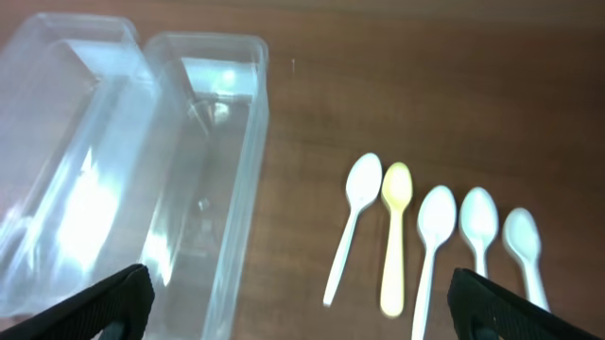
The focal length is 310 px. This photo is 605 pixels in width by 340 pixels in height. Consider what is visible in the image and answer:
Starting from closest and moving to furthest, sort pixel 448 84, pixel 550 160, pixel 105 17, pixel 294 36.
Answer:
pixel 105 17 → pixel 550 160 → pixel 448 84 → pixel 294 36

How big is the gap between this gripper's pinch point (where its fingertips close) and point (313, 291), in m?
0.235

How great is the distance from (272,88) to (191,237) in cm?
22.1

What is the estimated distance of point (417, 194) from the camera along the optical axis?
353mm

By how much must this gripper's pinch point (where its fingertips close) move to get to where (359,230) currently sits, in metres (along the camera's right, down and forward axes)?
(0.066, 0.033, 0.242)

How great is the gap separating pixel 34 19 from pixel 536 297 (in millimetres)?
613

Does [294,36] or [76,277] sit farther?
[294,36]

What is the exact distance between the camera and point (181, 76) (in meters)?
0.376

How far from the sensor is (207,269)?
0.322 m

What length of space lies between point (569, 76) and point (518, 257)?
0.947ft

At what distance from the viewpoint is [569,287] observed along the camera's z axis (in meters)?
0.307

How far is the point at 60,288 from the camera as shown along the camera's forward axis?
317 millimetres

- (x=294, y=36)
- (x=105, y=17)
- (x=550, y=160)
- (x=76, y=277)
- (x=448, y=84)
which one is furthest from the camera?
(x=294, y=36)

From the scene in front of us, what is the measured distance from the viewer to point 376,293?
1.015 ft

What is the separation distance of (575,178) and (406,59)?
25.4 centimetres

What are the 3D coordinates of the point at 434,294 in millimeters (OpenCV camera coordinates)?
(136, 127, 307)

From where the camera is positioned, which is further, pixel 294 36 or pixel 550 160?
pixel 294 36

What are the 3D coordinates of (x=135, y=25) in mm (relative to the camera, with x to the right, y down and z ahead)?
(-259, -226, 480)

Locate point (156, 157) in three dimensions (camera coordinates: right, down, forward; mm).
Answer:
(-178, -14, 380)

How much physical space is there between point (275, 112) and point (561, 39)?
0.438 metres

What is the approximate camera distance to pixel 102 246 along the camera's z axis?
1.097 feet

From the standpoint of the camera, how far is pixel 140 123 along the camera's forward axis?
40.1 centimetres

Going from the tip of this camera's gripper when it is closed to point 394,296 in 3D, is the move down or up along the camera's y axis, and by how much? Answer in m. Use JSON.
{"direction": "down", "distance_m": 0.091}

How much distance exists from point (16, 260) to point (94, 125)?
17.7cm

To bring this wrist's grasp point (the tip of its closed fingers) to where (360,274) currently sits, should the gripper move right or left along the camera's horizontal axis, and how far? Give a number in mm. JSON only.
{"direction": "right", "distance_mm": 63}

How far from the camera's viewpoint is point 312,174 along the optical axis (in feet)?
1.202
